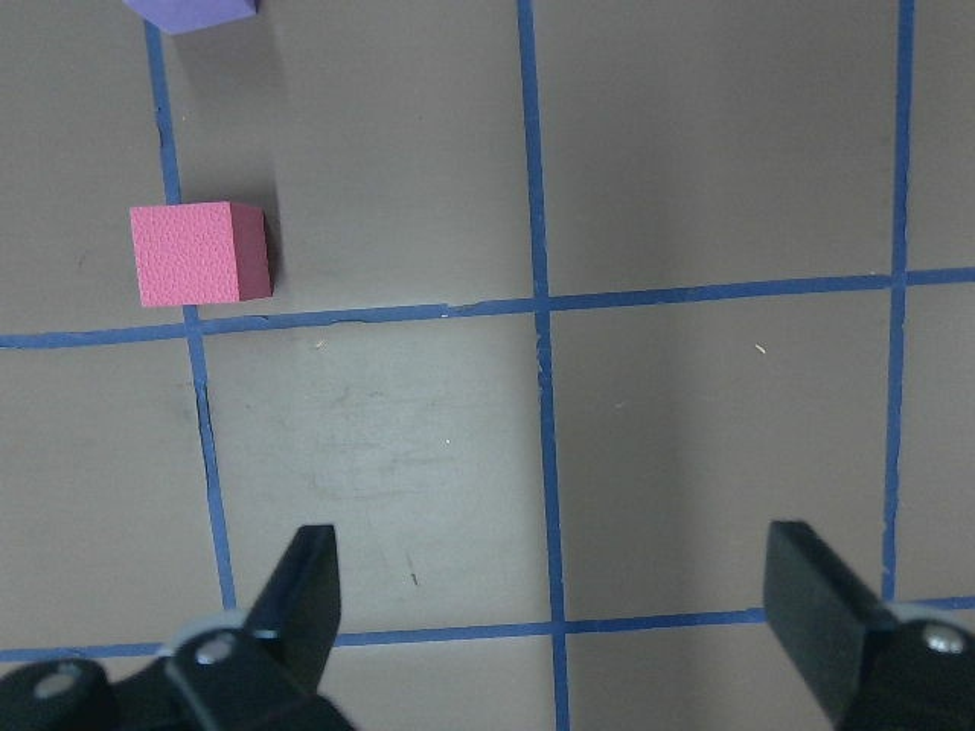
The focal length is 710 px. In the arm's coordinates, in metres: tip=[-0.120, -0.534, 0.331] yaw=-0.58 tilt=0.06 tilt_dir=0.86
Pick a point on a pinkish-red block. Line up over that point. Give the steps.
Pinkish-red block: at (201, 252)
Where the gripper would land: (524, 348)
Offset right in the image: about -0.191 m
Offset up in the image: about 0.069 m
Image right, in the arm's axes = (cos(yaw), sin(yaw)) = (cos(-0.58), sin(-0.58)) = (0.836, -0.548)
Image up, in the arm's axes = (-sin(yaw), cos(yaw)) = (0.548, 0.836)
Move = offset right * image right + offset up * image up = -0.191 * (0.836, -0.548) + 0.069 * (0.548, 0.836) = (-0.122, 0.162) m
Goal = tip + move = (-0.120, -0.534) + (-0.122, 0.162) = (-0.242, -0.372) m
Length of the move = sqrt((-0.122)^2 + 0.162^2) = 0.203 m
Lined up to begin with (within 0.02 m)? 0.203 >= 0.02, so no
